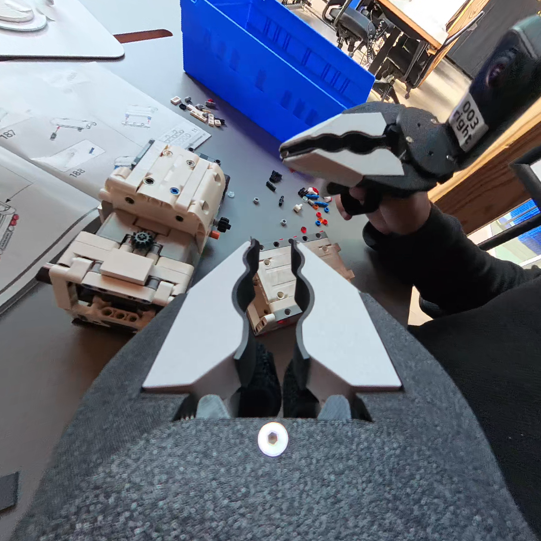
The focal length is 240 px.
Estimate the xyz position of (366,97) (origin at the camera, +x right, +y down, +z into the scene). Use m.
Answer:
(0.190, -0.342, 0.476)

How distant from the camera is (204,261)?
0.850 ft

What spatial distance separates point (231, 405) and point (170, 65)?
50.6 cm

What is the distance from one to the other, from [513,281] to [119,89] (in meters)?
0.581

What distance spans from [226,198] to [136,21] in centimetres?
39.4

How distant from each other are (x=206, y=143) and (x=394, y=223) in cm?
27.4

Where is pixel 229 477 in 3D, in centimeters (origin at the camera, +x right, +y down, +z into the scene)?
(-0.7, 3.8, 4.5)

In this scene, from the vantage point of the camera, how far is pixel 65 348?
0.183 m

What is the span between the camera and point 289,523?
0.039 m

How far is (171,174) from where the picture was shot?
0.558ft

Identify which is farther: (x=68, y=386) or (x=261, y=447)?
(x=68, y=386)

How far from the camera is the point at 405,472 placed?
0.146ft

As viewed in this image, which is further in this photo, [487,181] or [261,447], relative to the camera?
[487,181]

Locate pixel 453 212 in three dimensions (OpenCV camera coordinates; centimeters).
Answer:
(54.4, -17.1, 70.4)

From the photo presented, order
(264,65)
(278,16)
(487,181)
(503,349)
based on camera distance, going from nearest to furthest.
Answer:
(503,349) → (264,65) → (278,16) → (487,181)

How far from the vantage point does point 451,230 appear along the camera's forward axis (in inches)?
11.12

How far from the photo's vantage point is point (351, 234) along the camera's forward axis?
1.211ft

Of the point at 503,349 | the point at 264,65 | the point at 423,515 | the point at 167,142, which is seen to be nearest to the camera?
the point at 423,515

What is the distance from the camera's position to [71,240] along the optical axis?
0.207 metres

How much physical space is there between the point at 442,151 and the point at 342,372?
23.9 centimetres

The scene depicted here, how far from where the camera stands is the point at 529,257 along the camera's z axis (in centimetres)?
225.6

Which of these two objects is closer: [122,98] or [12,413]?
[12,413]

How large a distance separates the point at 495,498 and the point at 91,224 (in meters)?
0.279
